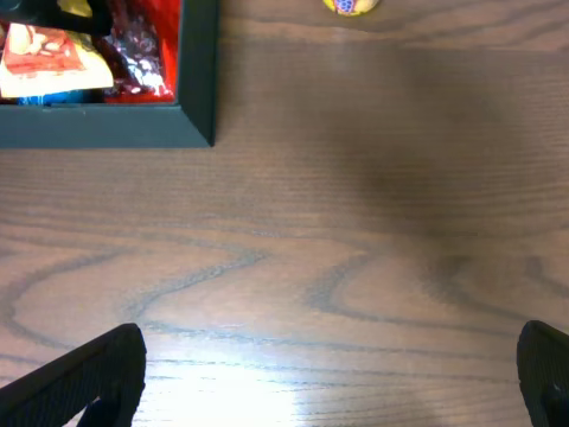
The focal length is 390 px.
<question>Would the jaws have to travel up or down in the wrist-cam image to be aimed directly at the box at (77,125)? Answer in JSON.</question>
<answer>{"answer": "up"}</answer>
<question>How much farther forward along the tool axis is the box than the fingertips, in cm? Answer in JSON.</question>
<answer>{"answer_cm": 18}</answer>
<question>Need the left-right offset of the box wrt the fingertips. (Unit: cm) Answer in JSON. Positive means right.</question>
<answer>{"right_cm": -17}</answer>
